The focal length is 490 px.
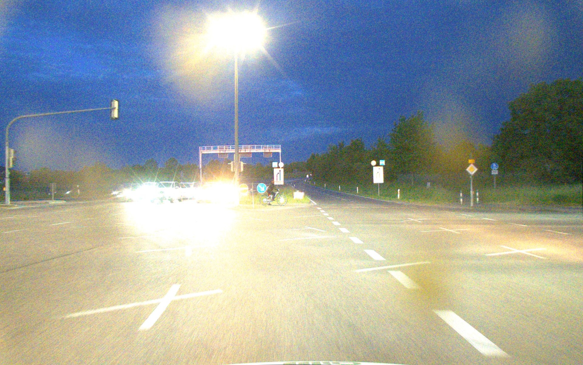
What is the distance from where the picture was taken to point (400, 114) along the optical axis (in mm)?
61113

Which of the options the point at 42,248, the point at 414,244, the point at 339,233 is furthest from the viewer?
the point at 339,233

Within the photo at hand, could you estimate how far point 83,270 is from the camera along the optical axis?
8708 millimetres

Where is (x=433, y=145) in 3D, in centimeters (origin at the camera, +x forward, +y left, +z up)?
(6159, -1720, 409)

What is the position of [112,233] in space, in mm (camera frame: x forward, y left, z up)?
(15162, 5693, -1596)

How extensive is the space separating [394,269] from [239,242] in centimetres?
540

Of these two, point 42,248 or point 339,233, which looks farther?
point 339,233

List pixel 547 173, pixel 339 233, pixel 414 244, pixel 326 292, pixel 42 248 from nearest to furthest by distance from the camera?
pixel 326 292 < pixel 42 248 < pixel 414 244 < pixel 339 233 < pixel 547 173

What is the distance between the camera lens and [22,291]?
6.91 m

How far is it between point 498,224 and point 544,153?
103ft

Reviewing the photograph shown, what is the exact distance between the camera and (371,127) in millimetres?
62640

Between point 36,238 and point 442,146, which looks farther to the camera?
point 442,146

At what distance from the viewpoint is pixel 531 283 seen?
7897 millimetres

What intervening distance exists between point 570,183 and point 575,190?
4.28m

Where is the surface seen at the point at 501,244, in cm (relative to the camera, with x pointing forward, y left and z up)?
(1314, -550, -166)

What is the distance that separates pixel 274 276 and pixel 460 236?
28.8 ft

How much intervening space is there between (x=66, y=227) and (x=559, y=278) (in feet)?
51.0

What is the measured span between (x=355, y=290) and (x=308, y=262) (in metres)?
2.74

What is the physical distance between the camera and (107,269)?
875cm

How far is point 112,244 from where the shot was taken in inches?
489

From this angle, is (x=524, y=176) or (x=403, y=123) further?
(x=403, y=123)

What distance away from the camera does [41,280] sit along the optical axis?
25.2 feet

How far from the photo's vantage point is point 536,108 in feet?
149
